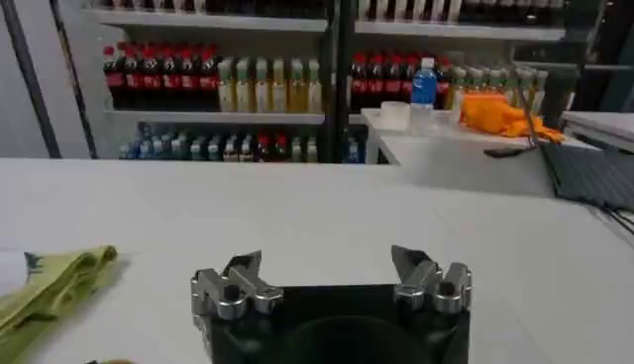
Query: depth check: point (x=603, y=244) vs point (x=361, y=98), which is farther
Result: Point (x=361, y=98).
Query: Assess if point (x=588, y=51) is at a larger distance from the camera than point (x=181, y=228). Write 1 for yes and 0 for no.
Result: 1
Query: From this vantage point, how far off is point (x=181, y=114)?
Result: About 1.31 meters.
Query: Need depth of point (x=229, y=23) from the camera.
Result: About 1.22 meters.
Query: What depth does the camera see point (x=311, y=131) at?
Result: About 1.58 meters.
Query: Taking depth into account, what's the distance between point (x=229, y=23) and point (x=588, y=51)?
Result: About 1.38 meters.
